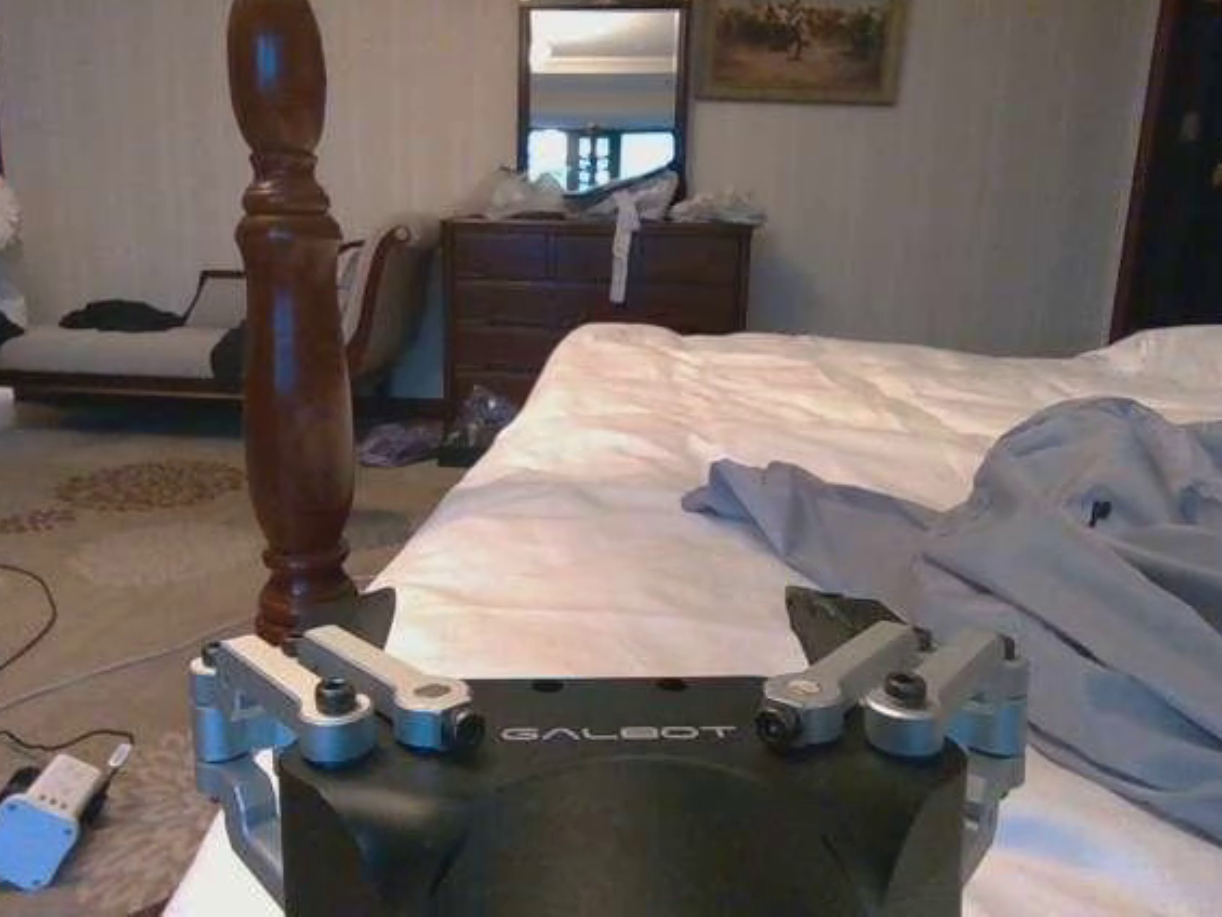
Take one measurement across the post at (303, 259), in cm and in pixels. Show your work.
True span ≈ 7.7 cm
Edge pixels: (243, 263), (336, 258)
Apparent span = √((336 − 243)² + (263 − 258)²) = 93 px
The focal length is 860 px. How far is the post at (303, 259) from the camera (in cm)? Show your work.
Distance from the camera = focal length × true span / apparent span = 860 × 7.7 / 93 = 71.2 cm
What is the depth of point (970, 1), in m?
3.37
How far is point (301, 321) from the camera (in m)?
0.74
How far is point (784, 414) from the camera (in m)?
0.99
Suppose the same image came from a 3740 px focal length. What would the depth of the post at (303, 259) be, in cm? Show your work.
Distance from the camera = focal length × true span / apparent span = 3740 × 7.7 / 93 = 309.7 cm
